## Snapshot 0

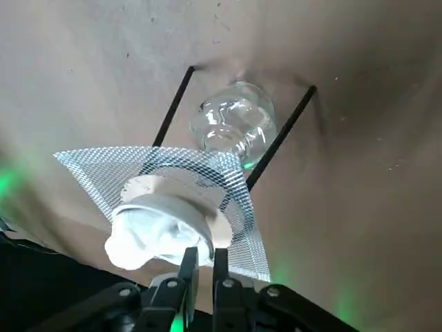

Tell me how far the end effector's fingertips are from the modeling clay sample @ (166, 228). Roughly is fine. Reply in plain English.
From the end effector fingertips to the modeling clay sample @ (166, 228) it is 3 cm.

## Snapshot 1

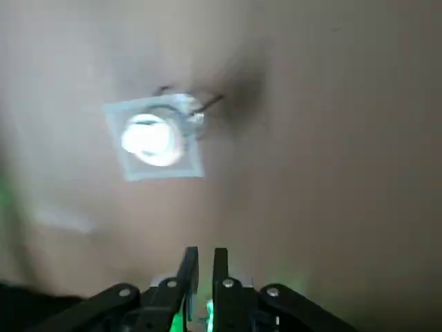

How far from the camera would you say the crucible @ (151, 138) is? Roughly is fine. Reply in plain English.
From where the picture was taken, the crucible @ (151, 138) is about 38 cm away.

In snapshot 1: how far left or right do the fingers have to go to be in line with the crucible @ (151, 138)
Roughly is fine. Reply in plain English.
The side offset from the fingertips to the crucible @ (151, 138) works out to 9 cm left.

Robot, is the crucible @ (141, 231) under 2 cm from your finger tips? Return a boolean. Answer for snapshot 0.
false

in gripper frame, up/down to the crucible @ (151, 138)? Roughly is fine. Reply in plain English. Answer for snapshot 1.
From the hand camera's perspective, the crucible @ (151, 138) is offset from the gripper centerline by 7 cm up.

